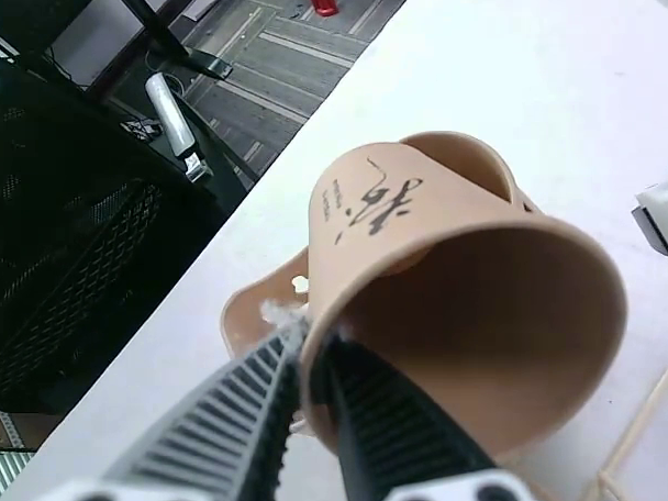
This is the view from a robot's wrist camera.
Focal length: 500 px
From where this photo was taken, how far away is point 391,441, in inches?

3.6

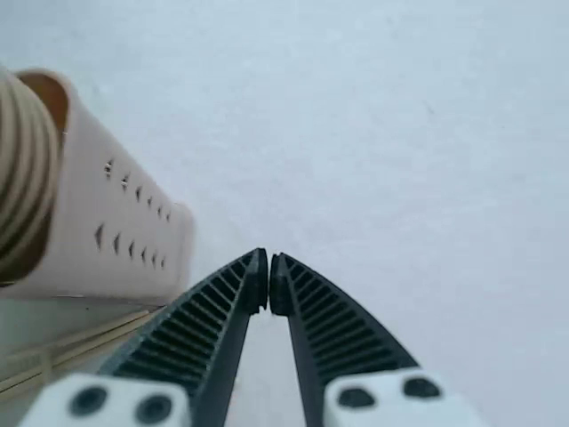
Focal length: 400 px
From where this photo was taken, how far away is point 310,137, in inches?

12.0

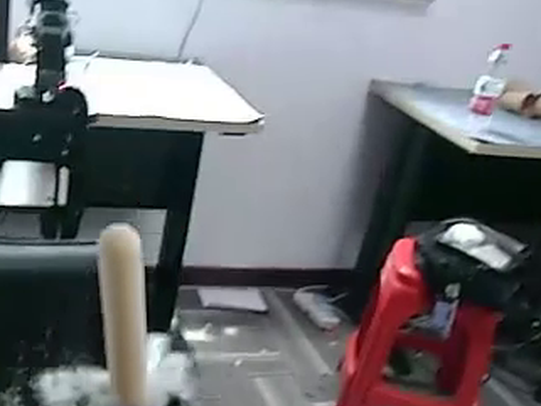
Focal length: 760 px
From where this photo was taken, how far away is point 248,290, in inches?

94.4

